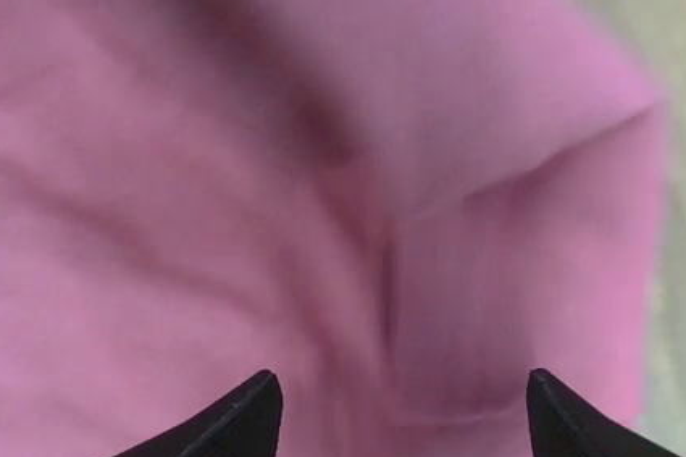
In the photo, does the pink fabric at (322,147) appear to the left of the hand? yes
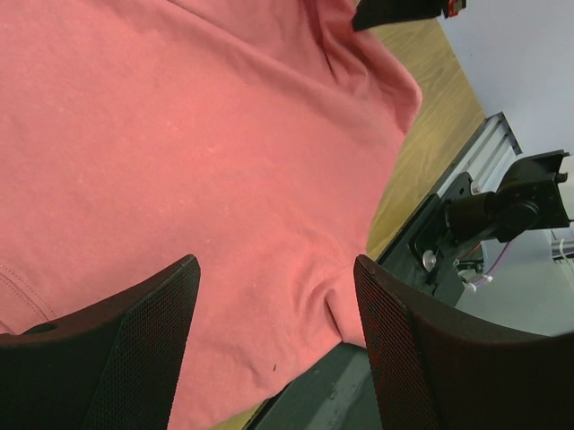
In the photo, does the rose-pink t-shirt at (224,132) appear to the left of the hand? yes
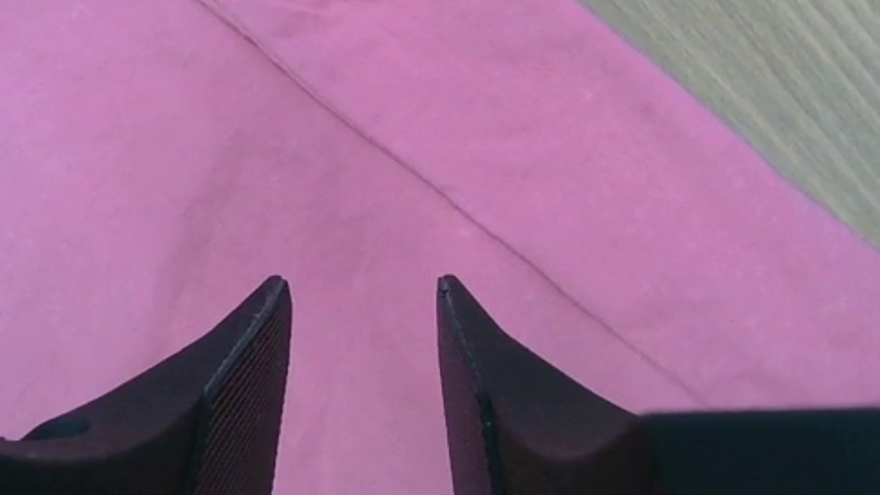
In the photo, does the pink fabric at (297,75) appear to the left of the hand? yes
